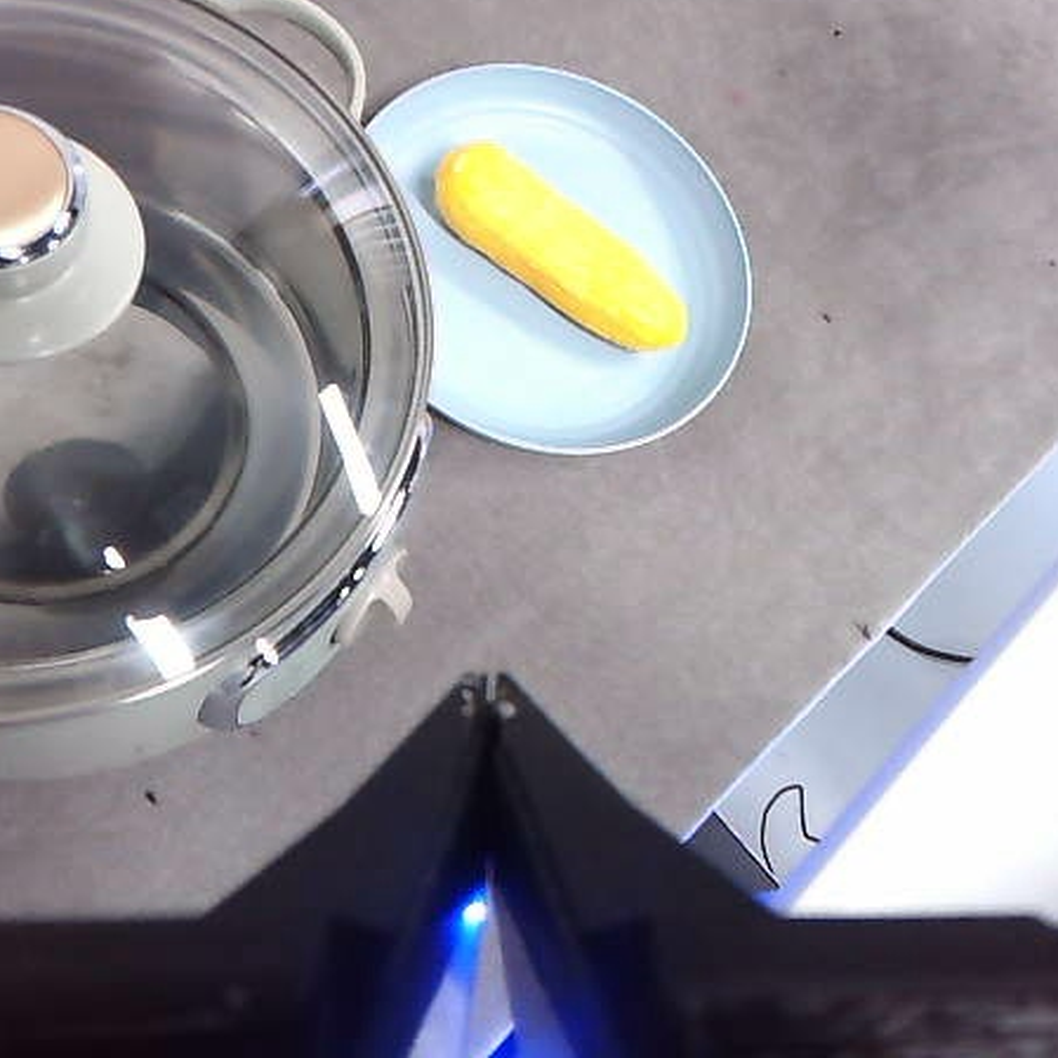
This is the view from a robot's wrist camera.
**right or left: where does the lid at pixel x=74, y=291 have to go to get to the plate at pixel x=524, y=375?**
right

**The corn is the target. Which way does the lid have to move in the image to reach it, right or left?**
right

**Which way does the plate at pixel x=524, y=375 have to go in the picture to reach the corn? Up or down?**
up

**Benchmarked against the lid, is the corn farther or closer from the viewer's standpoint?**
farther

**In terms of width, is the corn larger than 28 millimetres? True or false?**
True

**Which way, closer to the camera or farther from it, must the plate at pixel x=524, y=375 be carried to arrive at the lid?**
closer

